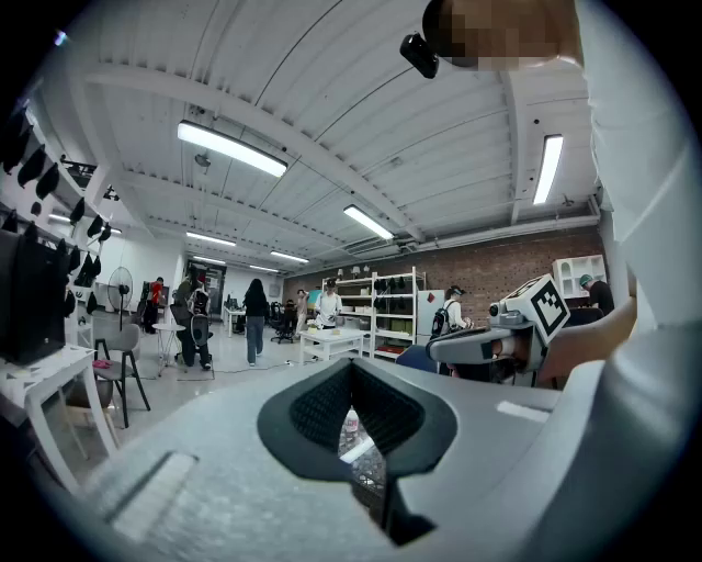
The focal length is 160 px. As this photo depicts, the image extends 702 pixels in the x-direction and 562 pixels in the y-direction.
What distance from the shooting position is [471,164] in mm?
1607

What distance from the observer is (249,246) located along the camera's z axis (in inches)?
181.04

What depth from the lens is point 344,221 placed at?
3437 millimetres

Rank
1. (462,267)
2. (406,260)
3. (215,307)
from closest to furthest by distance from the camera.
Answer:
(462,267) < (406,260) < (215,307)

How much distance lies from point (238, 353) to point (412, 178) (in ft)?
14.945

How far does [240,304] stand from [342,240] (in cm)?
425.7

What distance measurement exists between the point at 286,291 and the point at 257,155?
5.384 metres

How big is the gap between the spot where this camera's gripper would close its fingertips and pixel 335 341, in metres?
1.981

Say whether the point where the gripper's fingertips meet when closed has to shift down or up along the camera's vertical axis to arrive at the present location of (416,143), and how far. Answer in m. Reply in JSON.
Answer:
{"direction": "up", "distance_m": 1.561}

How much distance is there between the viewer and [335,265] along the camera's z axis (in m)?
5.826

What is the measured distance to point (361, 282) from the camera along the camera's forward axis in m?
4.604

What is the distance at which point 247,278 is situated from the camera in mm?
5398

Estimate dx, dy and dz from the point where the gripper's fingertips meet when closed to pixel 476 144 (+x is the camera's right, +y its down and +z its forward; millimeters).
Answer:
(1435, -1570, 1194)

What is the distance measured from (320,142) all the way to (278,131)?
500mm

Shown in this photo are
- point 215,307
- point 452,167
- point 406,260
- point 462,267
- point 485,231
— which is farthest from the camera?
point 215,307

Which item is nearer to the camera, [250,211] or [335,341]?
[335,341]

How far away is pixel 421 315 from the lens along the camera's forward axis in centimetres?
307.5

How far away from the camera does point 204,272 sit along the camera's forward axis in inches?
194.24

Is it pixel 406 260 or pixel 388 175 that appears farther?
pixel 406 260

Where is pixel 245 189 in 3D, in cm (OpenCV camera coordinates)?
(-175.9, -145.7, 229.6)

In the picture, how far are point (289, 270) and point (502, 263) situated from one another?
6292 millimetres

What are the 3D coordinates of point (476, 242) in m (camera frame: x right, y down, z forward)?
(2.678, -0.733, 2.978)

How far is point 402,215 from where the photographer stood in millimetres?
2981

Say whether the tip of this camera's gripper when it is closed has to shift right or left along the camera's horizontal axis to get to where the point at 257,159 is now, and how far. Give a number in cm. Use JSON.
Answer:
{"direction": "left", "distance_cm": 95.5}

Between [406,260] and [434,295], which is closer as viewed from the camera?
[434,295]

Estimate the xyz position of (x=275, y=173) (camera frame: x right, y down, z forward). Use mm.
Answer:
(-832, -1144, 1577)

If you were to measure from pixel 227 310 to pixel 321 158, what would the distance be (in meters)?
5.102
